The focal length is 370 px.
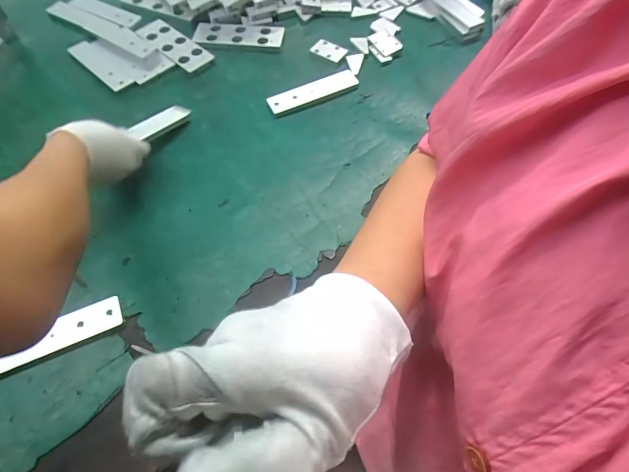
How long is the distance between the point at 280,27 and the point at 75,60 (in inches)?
14.36

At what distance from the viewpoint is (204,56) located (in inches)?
25.65

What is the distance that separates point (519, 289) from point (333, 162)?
1.427 feet

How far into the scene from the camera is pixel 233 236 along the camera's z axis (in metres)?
0.49

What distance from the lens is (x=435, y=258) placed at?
8.38 inches

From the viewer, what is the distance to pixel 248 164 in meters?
0.55

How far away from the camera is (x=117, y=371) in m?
0.41

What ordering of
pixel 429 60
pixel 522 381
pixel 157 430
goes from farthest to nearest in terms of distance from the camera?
pixel 429 60
pixel 522 381
pixel 157 430

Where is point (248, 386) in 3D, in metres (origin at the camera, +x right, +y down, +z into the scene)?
(-0.023, 0.052, 0.128)

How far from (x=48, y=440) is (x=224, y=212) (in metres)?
0.31

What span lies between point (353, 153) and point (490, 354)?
45.0 centimetres

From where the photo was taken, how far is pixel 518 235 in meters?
0.15

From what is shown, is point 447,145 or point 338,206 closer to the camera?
point 447,145

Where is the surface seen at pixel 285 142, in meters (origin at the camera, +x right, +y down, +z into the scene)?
(-0.044, -0.142, 0.568)

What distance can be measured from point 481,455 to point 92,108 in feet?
2.22

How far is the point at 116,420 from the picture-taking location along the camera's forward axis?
1.271ft

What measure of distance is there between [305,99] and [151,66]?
0.27 metres

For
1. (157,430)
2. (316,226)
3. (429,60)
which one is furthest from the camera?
(429,60)

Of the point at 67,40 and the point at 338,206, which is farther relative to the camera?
the point at 67,40

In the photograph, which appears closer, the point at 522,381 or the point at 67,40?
the point at 522,381

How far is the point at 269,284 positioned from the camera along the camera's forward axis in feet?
1.52

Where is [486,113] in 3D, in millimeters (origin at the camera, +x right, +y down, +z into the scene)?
(85, -61, 184)

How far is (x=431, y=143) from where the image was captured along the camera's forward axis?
0.28 metres
